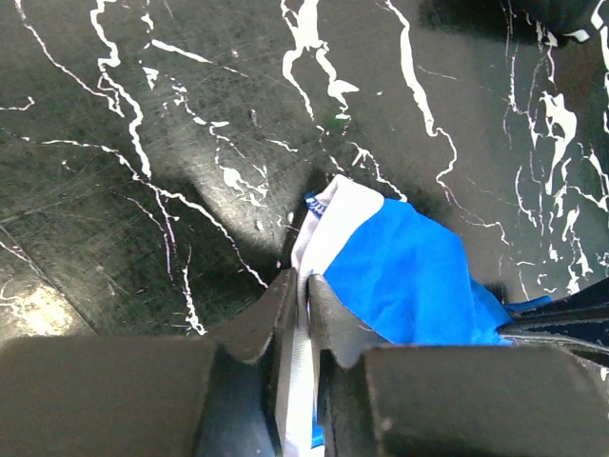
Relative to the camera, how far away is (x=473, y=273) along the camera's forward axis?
20.2 cm

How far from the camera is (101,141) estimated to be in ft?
0.381

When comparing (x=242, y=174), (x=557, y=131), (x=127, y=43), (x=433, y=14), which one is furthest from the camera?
(x=557, y=131)

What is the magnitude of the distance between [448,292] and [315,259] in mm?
65

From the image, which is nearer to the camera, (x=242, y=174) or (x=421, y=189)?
(x=242, y=174)

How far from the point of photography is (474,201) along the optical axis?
0.632 ft

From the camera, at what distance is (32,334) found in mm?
120

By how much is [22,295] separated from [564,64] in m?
0.275

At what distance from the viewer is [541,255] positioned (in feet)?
0.742

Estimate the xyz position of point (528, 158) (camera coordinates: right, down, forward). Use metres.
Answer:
(0.124, -0.041, 0.205)

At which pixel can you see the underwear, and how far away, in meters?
(409, 276), 0.160 meters

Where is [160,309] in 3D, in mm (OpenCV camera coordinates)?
(-52, 28, 133)

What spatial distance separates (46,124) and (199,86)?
4.8cm

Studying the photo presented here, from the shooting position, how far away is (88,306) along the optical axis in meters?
0.122

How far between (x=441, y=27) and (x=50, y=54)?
15.2 cm

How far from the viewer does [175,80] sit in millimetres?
122

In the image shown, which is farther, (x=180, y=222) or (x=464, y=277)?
(x=464, y=277)

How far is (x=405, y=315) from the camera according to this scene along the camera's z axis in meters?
0.160
